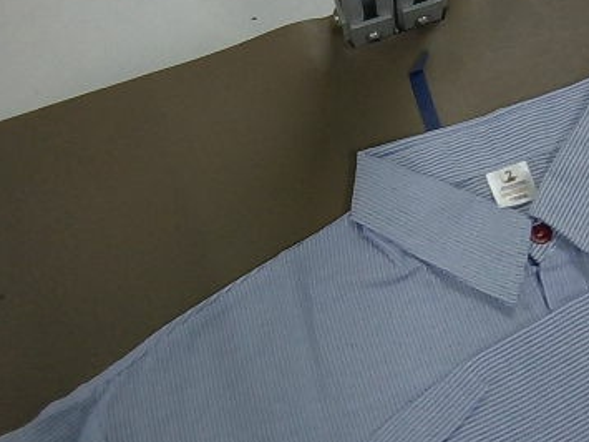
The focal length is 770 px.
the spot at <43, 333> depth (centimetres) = 46.6
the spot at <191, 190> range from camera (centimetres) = 47.8
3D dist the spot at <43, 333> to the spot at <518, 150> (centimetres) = 29.8
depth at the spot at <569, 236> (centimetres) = 41.5
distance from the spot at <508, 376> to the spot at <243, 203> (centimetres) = 18.5
